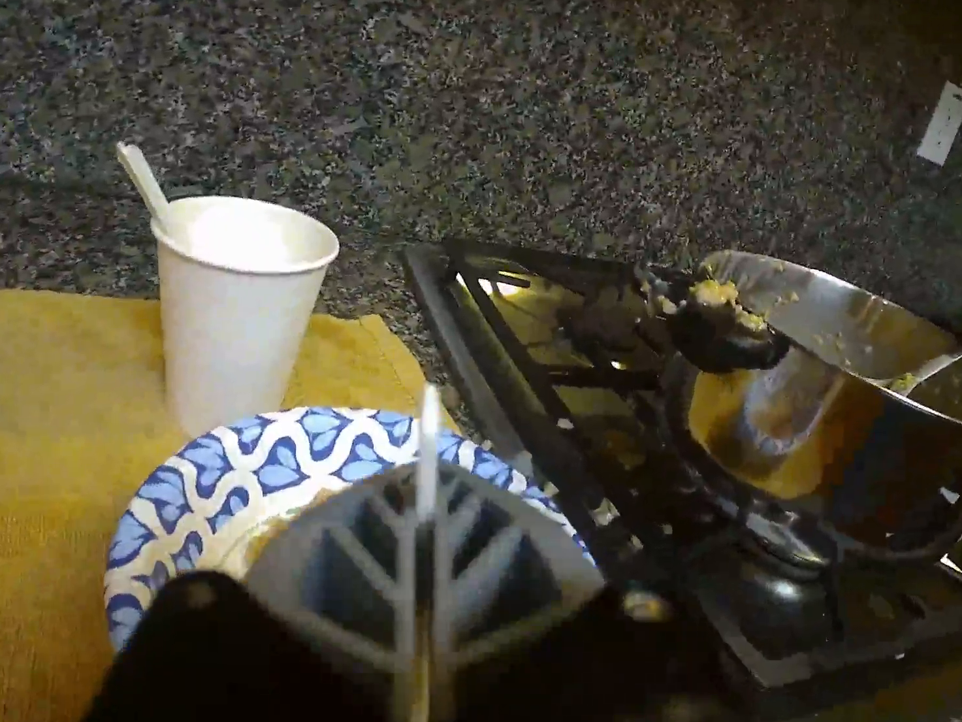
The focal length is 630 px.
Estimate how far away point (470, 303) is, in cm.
52.4
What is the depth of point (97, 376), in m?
0.339
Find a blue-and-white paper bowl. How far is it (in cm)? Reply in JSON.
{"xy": [248, 474], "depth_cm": 26.6}
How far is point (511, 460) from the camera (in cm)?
36.2
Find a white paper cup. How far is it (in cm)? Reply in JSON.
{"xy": [243, 276], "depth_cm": 26.5}
